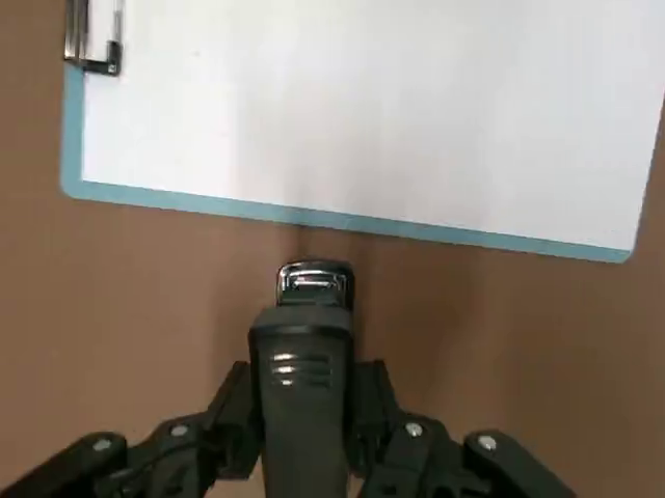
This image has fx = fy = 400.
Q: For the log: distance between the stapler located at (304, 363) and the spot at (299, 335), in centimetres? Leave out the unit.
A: 0.9
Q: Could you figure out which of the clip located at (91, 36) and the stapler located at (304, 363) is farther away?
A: clip
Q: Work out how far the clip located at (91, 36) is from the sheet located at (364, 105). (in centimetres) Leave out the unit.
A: 13.9
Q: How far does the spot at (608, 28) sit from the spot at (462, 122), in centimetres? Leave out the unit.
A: 8.8
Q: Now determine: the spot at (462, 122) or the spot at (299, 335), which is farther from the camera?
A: spot at (462, 122)
